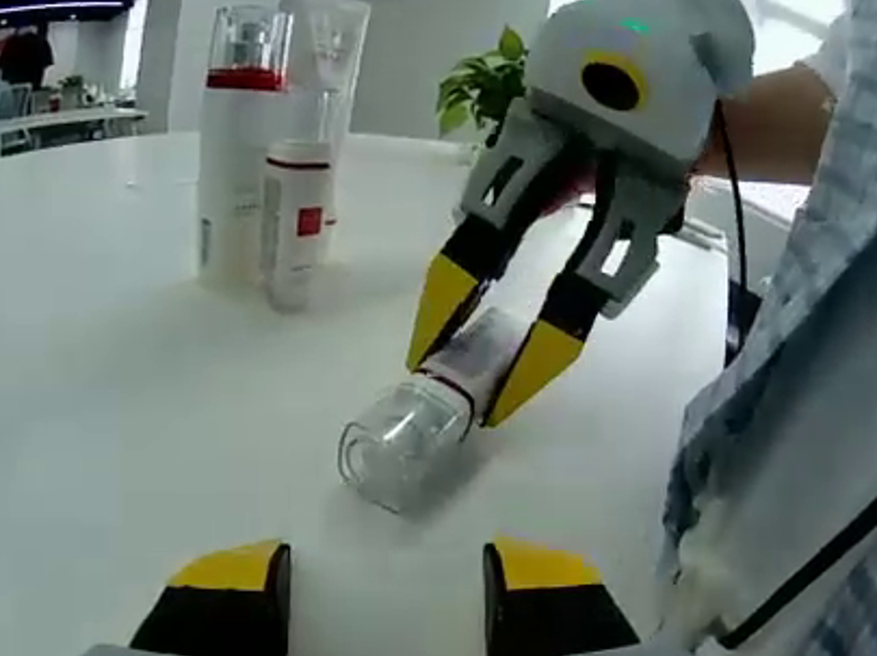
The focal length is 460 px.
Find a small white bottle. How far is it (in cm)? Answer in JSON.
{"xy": [297, 182], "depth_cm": 21.3}
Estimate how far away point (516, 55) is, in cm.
96.9
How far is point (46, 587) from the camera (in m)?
0.086
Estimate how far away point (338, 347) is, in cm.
21.6
